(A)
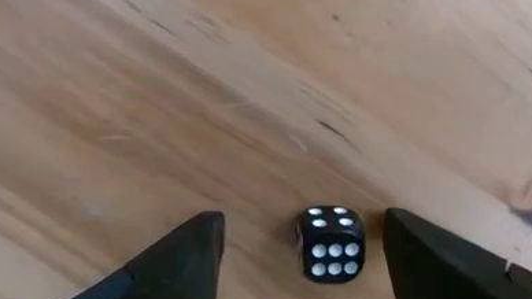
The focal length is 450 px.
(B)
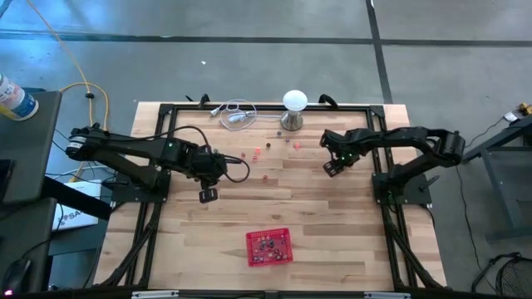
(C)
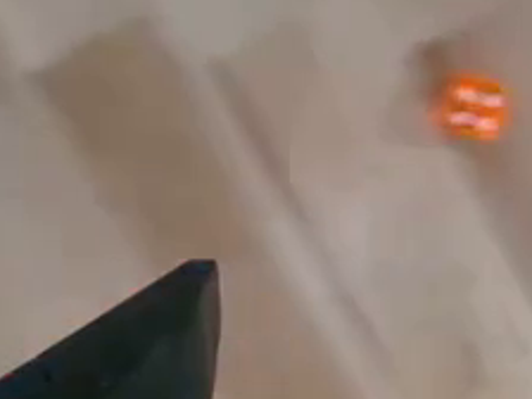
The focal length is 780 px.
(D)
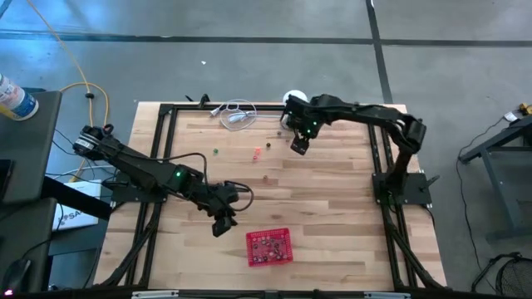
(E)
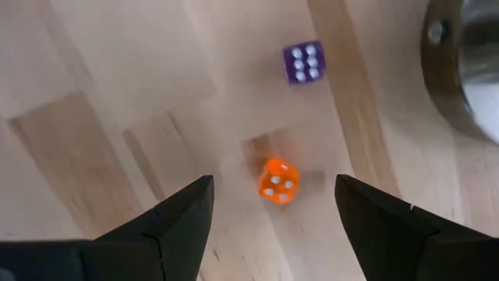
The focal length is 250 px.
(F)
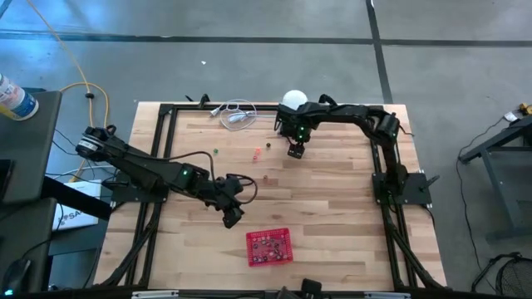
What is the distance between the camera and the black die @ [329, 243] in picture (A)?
About 4.1 in from the camera.
